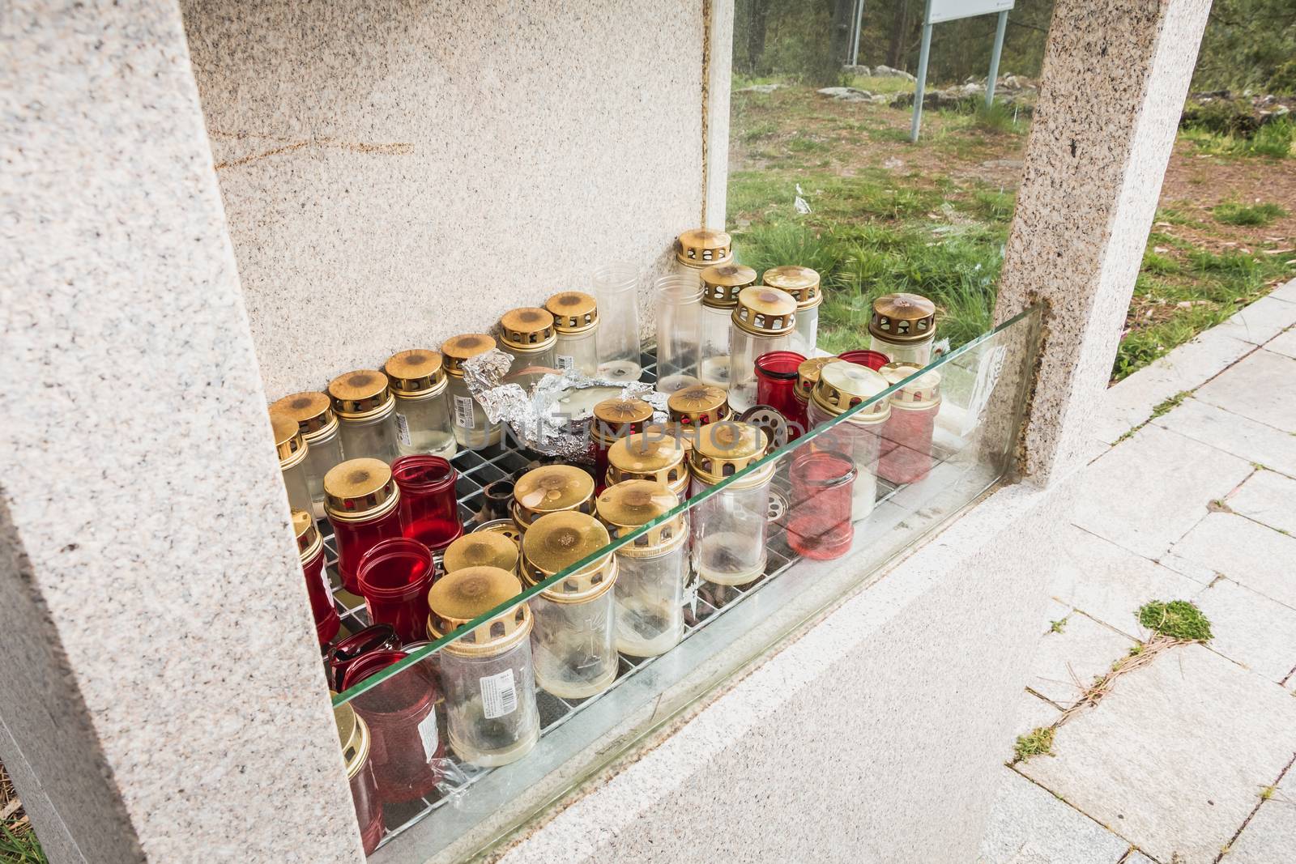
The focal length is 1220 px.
Give me the depth of the red glass candle holder at (401,725).
1: 56.2 cm 2: 86.3 cm

2

What distance separates the red glass candle holder at (401,725) from the paving stone at (1153,490)?
1: 208.4 cm 2: 59.2 cm 3: 391.2 cm 4: 111.1 cm

1

What's the distance to the paving stone at (1153,490) from the camera position?
1: 410.5 cm 2: 254.3 cm 3: 662.4 cm 4: 1069.1 cm

2

How far from the camera would you say point (457,683) is?
1: 127.8 cm 2: 58.6 cm 3: 86.6 cm

3

Tell me the distance between the camera and the candle jar with gold cap at (485,666).
1: 87.7 cm 2: 49.8 cm 3: 154.4 cm 4: 272.0 cm

1

From this vantage point, how far off is point (83,709)?
1: 126.5 cm 2: 61.4 cm 3: 260.5 cm

2

Which sits closer to the camera, point (562,272) or point (1204,342), in this frame?
1: point (1204,342) 2: point (562,272)

2

